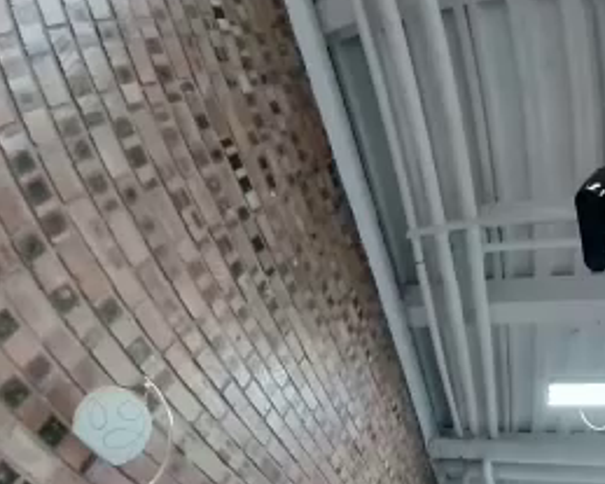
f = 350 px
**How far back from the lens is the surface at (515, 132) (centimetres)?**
166.9 cm.

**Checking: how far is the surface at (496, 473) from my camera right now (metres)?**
2.092 m.

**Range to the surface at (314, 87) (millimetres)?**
1527 mm.

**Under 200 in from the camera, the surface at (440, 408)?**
Yep.

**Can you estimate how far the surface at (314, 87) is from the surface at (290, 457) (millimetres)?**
1430 mm.

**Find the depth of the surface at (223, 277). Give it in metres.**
0.978 m.

